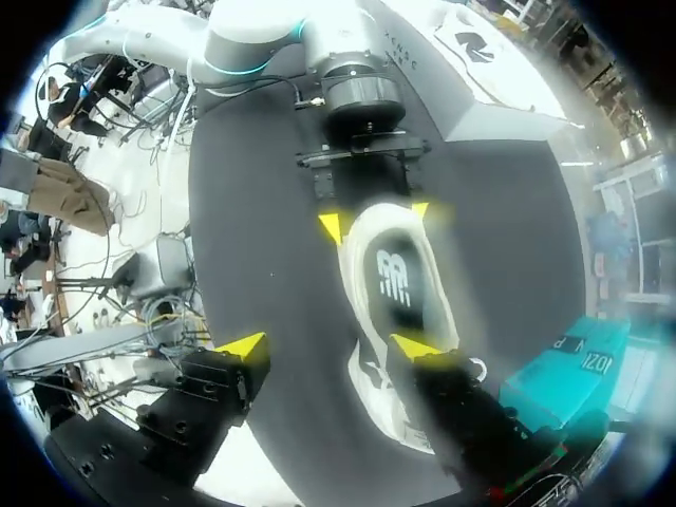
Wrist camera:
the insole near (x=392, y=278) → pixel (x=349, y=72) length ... 22.0 cm
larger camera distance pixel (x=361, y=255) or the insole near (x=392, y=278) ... the insole near (x=392, y=278)
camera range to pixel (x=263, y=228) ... 26.9 cm
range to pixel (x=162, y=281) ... 73.1 cm
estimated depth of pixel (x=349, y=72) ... 17.3 cm
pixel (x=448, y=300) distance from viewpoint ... 25.1 cm
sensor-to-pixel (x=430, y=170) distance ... 26.2 cm
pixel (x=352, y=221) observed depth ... 26.3 cm
